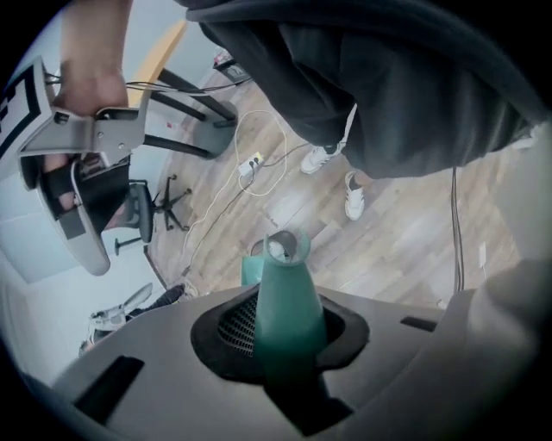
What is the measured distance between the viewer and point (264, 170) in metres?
0.869

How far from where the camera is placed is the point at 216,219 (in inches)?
42.39

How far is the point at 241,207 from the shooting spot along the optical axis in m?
0.971

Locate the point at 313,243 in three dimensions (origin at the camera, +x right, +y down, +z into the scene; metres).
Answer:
(0.248, 0.156, 0.838)

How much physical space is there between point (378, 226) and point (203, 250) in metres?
1.487

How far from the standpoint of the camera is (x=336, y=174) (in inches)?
28.59

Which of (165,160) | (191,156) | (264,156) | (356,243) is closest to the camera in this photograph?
(356,243)

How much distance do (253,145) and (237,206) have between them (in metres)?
0.476

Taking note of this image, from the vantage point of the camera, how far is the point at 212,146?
97.0cm

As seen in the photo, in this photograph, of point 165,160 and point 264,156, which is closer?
point 264,156

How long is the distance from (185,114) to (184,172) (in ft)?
2.308

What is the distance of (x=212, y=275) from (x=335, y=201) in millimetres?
1334

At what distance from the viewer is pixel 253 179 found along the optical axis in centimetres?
90.7

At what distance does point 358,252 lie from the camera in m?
0.750

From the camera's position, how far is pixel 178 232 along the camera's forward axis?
1343 mm

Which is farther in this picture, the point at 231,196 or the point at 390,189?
the point at 231,196

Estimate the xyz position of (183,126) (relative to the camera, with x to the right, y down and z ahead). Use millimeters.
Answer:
(-1049, -1063, 1092)
